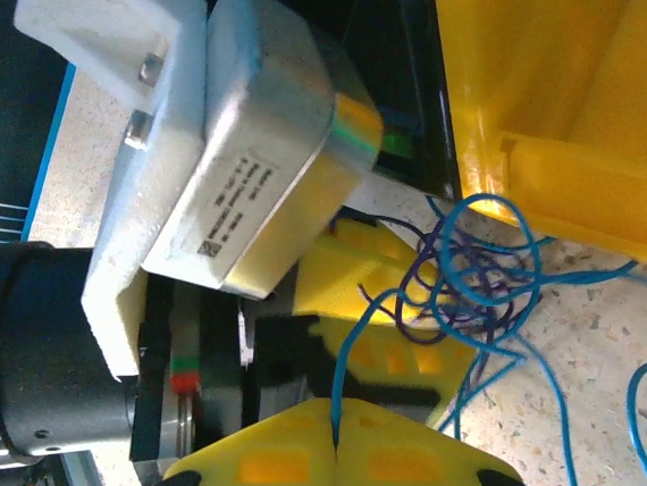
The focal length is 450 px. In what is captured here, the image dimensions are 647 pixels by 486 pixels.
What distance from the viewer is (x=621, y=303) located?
130 millimetres

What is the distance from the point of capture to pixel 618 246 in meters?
0.104

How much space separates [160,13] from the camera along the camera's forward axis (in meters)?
0.076

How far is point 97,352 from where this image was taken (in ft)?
0.359

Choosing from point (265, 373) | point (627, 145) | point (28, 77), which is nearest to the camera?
point (265, 373)

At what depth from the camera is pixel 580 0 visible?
11.6cm

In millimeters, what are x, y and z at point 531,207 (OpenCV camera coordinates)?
(55, -9, 115)

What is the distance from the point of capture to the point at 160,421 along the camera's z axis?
9.4 centimetres

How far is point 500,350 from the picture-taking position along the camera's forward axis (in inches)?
5.76

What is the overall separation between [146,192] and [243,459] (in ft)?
0.146

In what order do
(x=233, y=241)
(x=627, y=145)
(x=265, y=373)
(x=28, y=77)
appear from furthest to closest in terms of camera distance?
(x=28, y=77), (x=627, y=145), (x=265, y=373), (x=233, y=241)

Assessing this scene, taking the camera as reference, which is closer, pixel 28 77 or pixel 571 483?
pixel 571 483

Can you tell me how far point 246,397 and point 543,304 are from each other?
10.0cm

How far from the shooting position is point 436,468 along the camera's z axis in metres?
0.064

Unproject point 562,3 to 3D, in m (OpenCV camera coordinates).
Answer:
(0.060, -0.060, 0.111)

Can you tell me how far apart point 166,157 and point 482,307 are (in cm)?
12.0

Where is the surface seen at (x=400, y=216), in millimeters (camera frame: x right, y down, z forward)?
(32, -11, 188)

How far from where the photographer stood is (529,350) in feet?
0.477

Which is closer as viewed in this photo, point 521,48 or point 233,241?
point 233,241

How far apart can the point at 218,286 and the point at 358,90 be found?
4.5 centimetres

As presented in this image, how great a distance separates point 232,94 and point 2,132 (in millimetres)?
652

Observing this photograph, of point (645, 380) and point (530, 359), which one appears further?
point (530, 359)

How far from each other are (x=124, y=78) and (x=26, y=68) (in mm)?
609
